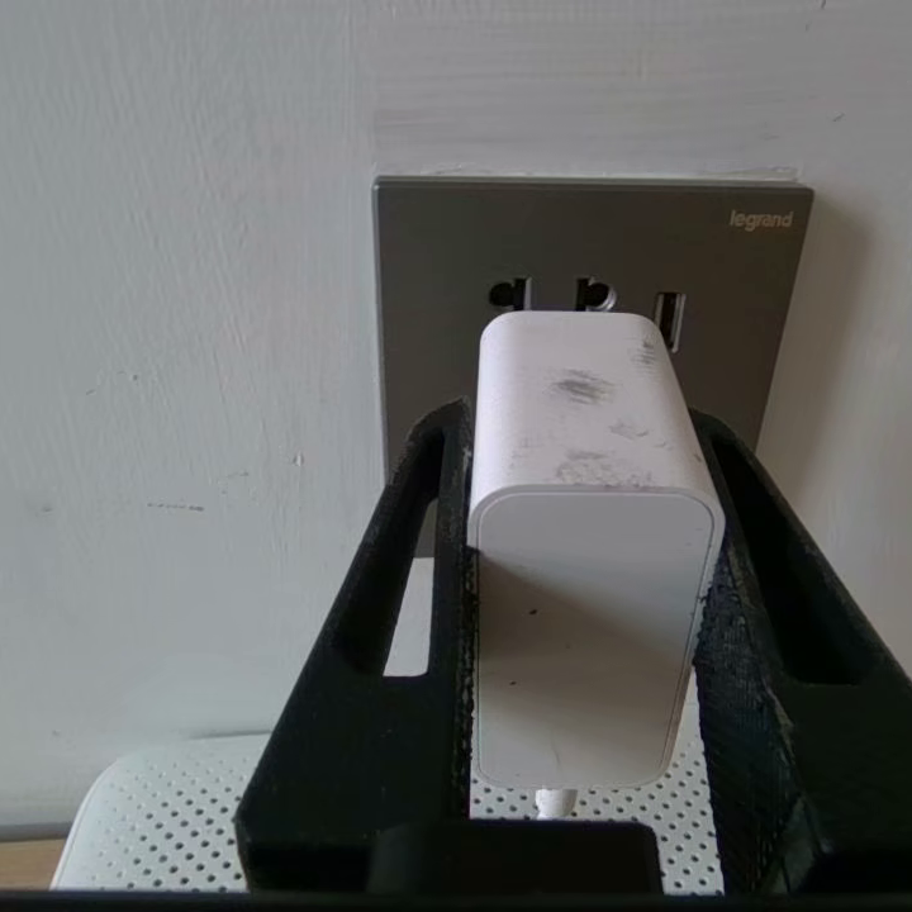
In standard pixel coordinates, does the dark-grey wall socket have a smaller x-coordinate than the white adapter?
yes
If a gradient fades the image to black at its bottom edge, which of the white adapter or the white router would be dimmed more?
the white router
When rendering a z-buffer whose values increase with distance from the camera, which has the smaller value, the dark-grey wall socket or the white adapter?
the white adapter
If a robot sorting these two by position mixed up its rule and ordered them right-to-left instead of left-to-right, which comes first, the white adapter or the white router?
the white adapter
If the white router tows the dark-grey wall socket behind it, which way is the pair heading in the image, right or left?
left
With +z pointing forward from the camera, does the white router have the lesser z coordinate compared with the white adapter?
no
